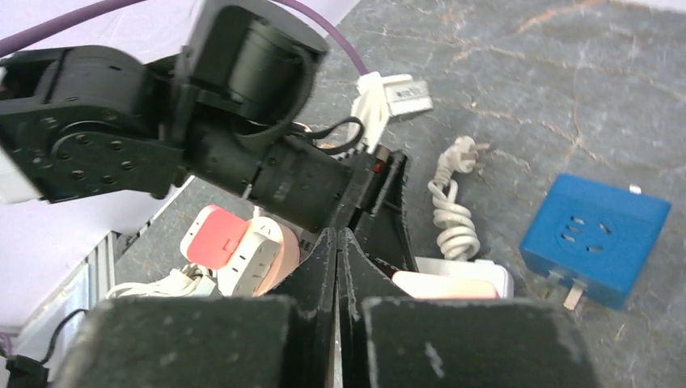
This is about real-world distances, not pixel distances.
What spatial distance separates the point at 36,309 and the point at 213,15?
0.809 meters

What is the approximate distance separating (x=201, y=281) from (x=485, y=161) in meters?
0.340

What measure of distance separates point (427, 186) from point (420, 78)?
14.6 cm

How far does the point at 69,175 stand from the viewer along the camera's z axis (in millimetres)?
178

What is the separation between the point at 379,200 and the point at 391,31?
336 mm

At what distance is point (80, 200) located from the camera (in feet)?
1.989

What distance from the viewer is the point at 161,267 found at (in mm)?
528

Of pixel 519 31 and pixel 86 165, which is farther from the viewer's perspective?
pixel 519 31

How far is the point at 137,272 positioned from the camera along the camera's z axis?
1.820 ft

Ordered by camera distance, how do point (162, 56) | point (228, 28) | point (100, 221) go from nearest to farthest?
point (228, 28) → point (162, 56) → point (100, 221)

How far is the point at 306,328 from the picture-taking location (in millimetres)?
44

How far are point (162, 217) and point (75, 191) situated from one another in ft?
1.435

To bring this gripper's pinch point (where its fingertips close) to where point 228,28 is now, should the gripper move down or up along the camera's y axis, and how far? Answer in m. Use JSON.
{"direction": "up", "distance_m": 0.099}

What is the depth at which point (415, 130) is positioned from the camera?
38.2cm

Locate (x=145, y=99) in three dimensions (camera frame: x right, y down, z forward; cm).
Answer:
(-10.8, -5.3, 19.2)

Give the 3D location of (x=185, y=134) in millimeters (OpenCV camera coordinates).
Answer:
(-87, -34, 195)

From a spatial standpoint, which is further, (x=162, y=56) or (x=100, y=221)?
(x=100, y=221)

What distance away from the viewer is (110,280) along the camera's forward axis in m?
0.588

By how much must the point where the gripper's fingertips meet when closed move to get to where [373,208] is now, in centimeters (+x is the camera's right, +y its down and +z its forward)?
(2.3, -0.8, 8.1)

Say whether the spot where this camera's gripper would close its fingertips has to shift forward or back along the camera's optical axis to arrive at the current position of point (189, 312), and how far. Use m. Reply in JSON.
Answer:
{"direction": "back", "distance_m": 0.116}

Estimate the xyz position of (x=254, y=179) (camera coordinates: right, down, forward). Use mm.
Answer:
(-56, -10, 224)

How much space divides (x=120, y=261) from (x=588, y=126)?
26.91 inches

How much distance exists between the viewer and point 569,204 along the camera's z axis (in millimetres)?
217

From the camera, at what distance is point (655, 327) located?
0.216 metres

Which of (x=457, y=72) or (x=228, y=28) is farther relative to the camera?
(x=457, y=72)

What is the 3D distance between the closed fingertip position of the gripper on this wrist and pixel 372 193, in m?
0.089

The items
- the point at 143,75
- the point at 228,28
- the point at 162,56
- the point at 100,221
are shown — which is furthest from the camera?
the point at 100,221
